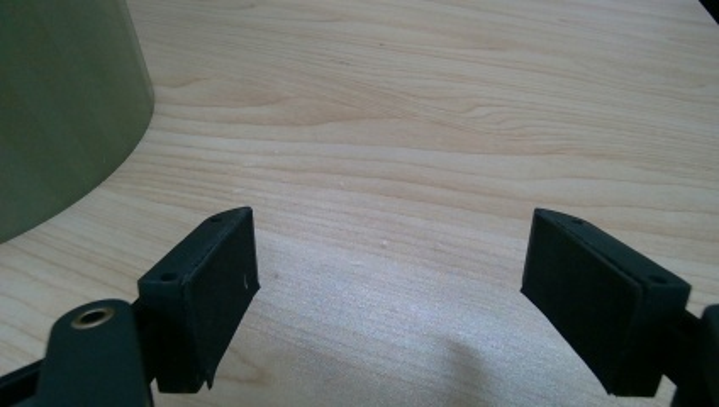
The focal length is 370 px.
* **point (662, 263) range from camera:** 14.4 cm
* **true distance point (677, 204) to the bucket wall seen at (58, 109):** 25.3 cm
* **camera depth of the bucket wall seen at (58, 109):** 12.7 cm
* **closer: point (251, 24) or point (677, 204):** point (677, 204)
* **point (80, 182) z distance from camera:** 14.5 cm
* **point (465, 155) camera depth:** 17.7 cm
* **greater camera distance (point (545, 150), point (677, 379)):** point (545, 150)
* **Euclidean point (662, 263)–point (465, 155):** 8.9 cm
